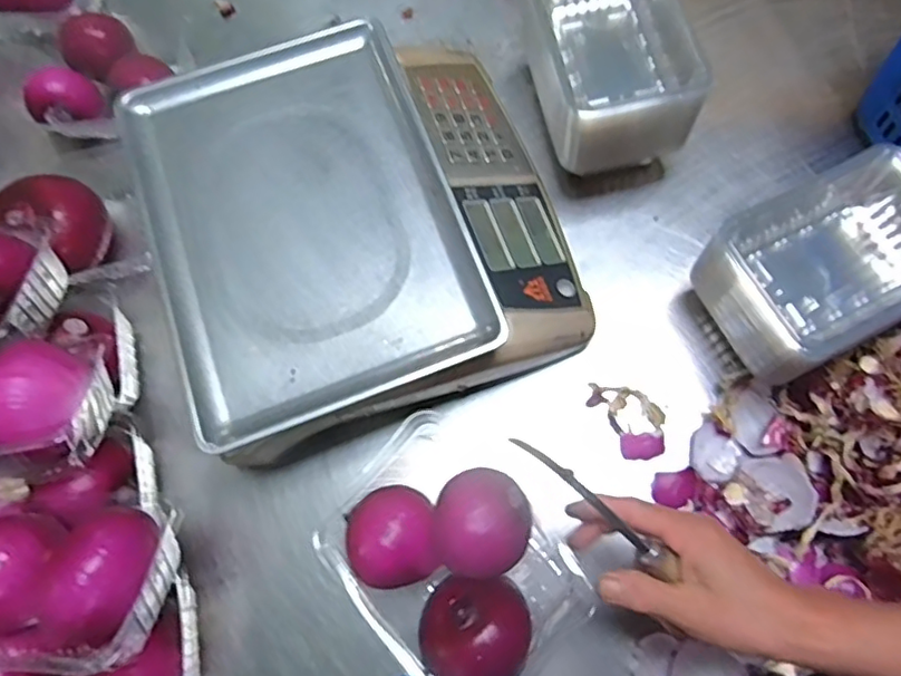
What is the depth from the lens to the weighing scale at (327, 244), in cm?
57.5
